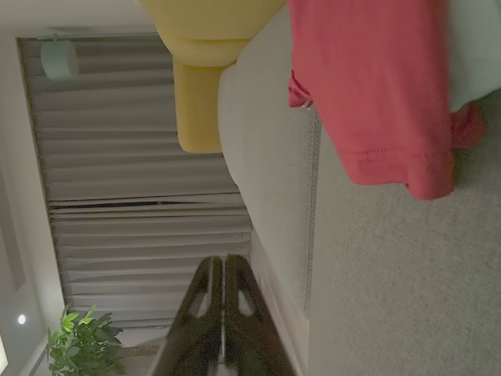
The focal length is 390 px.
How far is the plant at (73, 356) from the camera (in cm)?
324.3
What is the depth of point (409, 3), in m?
0.130
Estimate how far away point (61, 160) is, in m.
3.683
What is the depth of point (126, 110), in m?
3.537
